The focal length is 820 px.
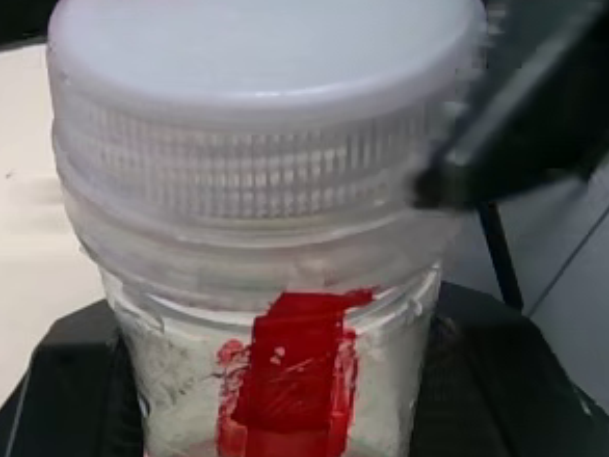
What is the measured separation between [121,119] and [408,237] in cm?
2.4

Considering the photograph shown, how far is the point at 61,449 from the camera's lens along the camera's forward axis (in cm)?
6.3

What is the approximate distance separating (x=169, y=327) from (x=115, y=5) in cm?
2.8

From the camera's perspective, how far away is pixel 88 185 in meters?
0.06

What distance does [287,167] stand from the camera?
58 millimetres

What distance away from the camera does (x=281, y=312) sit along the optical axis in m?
0.07

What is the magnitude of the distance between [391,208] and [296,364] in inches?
0.61

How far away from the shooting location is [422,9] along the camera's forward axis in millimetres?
67

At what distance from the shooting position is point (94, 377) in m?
0.07

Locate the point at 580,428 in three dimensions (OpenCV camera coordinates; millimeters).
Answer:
(21, 16, 67)

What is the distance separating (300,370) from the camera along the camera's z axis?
6.8 cm

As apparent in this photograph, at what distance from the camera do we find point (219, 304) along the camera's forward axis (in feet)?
0.21

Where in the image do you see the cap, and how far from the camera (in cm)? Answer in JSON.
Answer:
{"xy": [256, 46], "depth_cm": 6.2}

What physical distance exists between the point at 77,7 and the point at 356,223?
0.03 meters

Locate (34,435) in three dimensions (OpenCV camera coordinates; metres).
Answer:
(-0.022, 0.017, 0.064)
